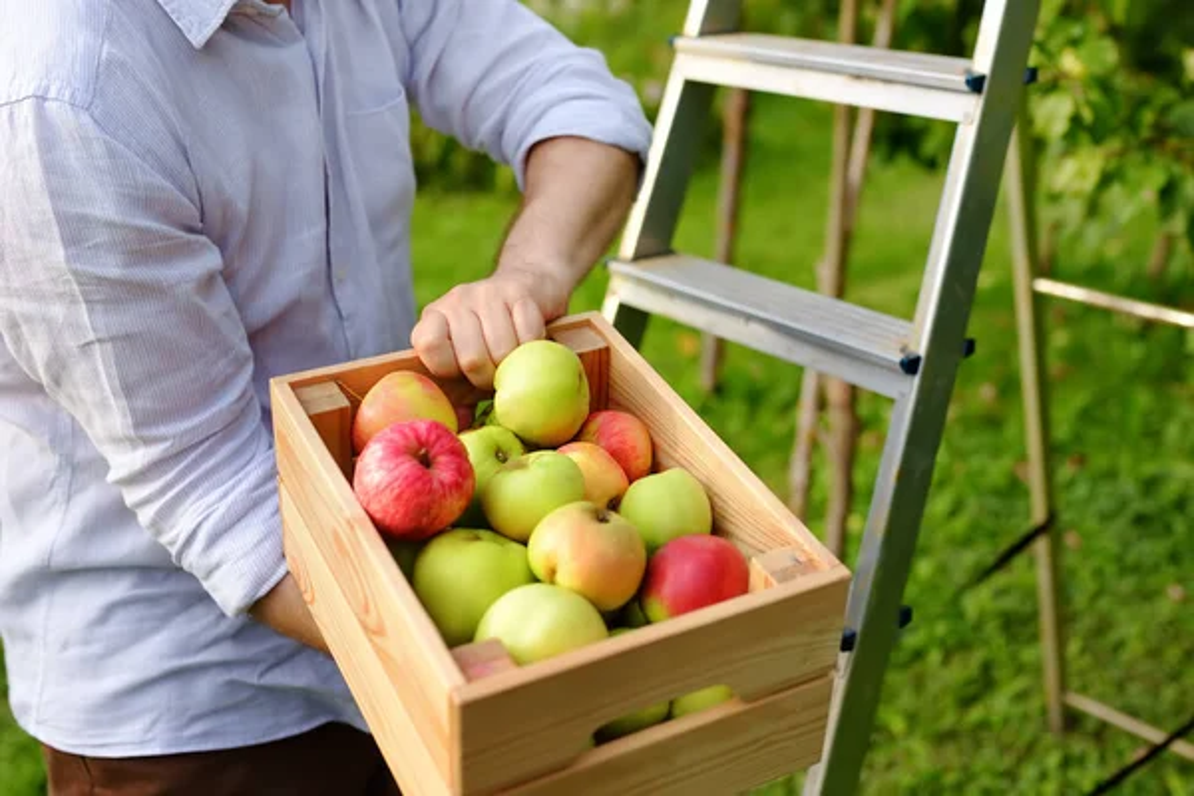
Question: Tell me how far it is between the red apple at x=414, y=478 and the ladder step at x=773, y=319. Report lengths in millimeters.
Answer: 478 millimeters

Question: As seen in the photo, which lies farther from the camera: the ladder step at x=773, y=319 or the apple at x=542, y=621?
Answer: I'd go with the ladder step.

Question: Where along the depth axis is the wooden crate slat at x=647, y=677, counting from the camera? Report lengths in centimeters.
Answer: It's about 106.8 centimeters away.

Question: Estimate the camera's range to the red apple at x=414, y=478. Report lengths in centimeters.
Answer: Maybe 113.7 centimeters.

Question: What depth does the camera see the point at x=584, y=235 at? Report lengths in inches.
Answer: I'd say 61.0 inches.

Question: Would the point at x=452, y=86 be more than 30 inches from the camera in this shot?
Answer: yes

